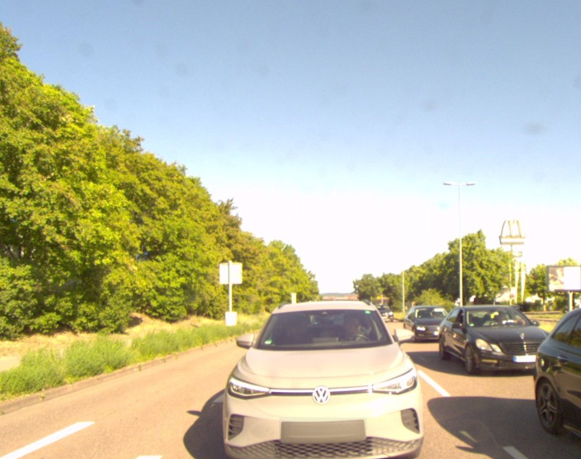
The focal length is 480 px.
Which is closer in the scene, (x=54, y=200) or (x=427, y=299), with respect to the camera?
(x=54, y=200)

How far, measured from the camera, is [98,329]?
69.1 feet

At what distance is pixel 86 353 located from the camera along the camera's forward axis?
37.9 feet

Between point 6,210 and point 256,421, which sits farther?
point 6,210

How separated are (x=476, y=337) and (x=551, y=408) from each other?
5042 mm

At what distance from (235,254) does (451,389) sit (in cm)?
3858

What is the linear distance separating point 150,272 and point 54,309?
6.03 meters

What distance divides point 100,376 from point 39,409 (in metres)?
2.51

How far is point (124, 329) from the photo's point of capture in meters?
22.2

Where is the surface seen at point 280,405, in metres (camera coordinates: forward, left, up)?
(3.83, 0.07, -1.46)

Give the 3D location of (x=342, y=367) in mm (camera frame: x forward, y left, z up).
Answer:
(4504, -524, -1354)

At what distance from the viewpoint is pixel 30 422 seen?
772 centimetres

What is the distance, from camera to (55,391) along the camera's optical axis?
9437 millimetres

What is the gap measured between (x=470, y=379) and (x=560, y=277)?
48380 mm

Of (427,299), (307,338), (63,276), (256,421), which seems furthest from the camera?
(427,299)

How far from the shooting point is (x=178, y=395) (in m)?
9.42

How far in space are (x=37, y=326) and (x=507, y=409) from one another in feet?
50.6

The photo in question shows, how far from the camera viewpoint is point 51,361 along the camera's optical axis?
11.7 metres

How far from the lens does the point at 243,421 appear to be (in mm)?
3876

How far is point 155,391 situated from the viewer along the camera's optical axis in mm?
10030

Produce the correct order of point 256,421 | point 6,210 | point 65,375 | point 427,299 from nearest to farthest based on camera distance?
point 256,421 → point 65,375 → point 6,210 → point 427,299

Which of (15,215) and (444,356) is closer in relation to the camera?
(444,356)

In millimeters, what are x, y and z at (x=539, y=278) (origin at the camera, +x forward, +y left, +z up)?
(73018, -40447, -7766)
